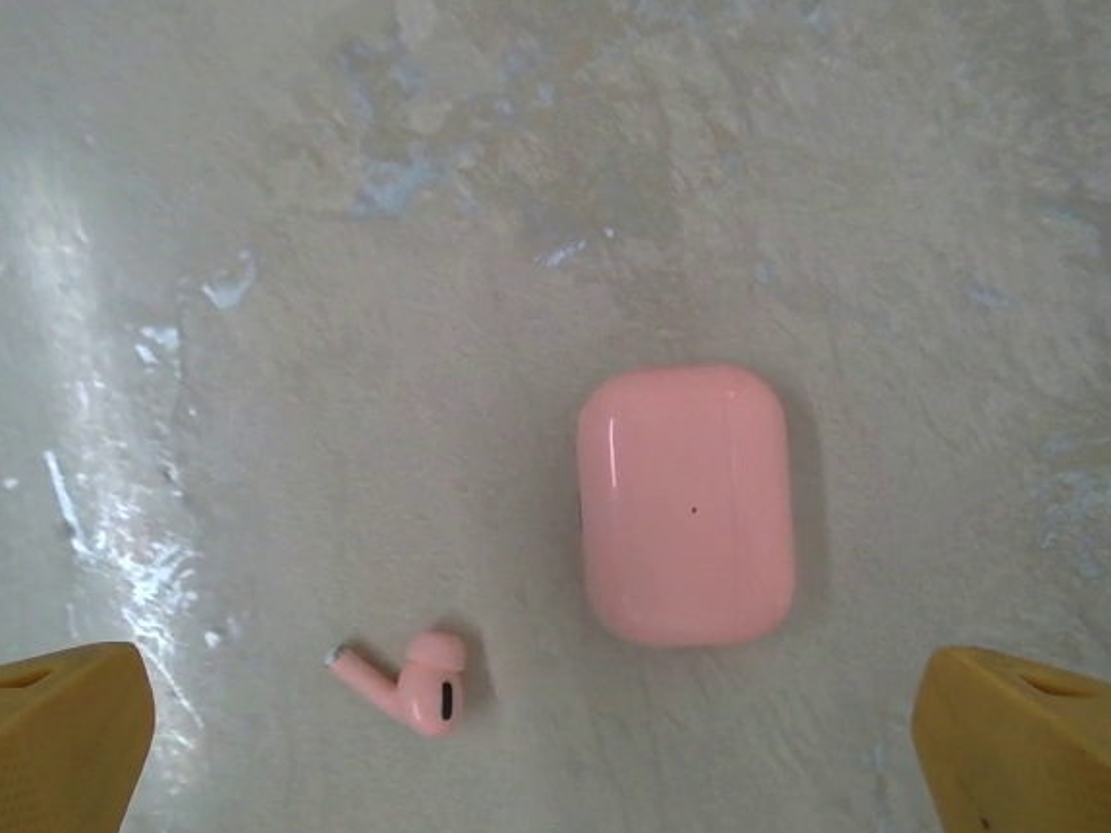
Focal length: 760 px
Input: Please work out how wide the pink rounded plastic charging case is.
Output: 44 mm
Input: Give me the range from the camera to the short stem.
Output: 165 mm
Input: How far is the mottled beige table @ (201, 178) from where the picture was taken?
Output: 180 mm
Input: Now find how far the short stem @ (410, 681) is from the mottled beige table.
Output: 126 mm
